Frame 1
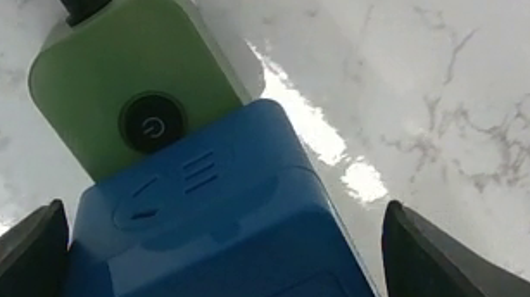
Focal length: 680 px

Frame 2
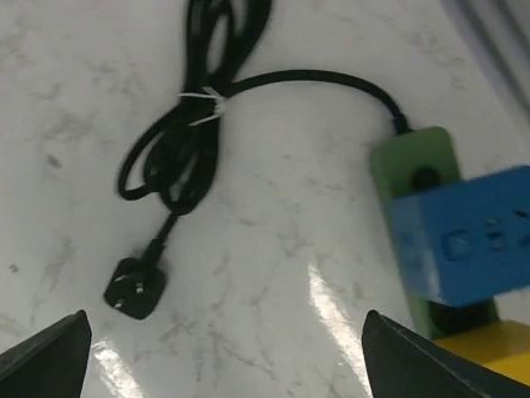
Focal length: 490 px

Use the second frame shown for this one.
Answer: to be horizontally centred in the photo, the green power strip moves left.
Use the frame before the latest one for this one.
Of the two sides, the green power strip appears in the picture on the left.
